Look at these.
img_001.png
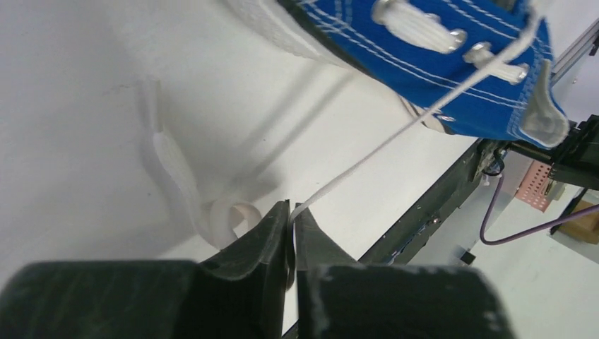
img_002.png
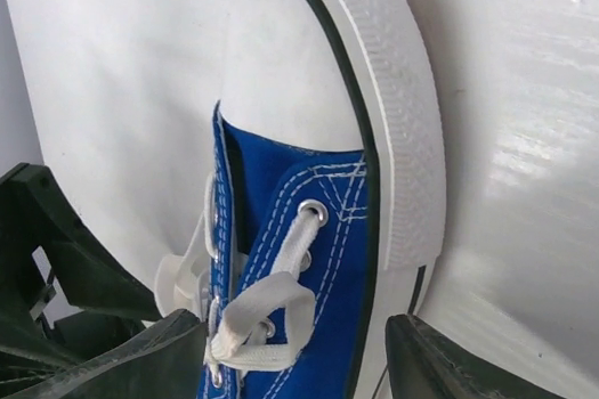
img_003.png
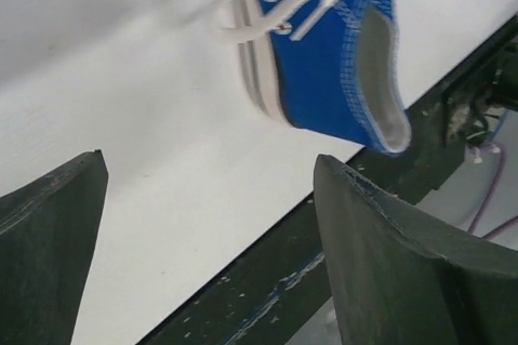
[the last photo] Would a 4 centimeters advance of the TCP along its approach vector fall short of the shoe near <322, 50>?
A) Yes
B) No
A
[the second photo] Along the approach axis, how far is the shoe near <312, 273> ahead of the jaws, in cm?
2.6 centimeters
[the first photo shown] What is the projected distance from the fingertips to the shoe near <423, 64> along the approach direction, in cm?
1.6 centimeters
